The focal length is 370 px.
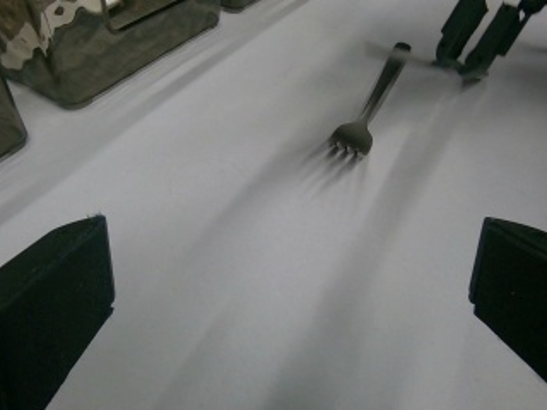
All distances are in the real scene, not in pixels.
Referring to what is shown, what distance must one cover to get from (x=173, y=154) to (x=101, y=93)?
0.066 metres

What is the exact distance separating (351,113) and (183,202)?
0.128 meters

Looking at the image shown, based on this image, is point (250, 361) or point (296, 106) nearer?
point (250, 361)

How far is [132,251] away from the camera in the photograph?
156 millimetres

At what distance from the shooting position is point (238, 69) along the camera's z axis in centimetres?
25.5

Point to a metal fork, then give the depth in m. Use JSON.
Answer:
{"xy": [361, 120], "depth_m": 0.237}

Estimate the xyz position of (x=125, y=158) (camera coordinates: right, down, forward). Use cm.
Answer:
(-7.7, -2.4, 18.9)

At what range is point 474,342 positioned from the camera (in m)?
0.154

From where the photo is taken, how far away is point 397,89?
26.9 centimetres

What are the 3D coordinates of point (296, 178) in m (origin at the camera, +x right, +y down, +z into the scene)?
(0.012, -0.014, 0.198)

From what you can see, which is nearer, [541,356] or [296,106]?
[541,356]

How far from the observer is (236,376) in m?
0.131

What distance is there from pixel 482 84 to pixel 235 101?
0.648 ft

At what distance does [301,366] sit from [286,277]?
0.120 feet

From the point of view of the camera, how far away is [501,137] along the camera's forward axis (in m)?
0.250

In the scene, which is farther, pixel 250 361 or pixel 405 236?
pixel 405 236

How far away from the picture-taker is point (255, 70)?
25.8cm

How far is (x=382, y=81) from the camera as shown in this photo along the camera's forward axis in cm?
26.9
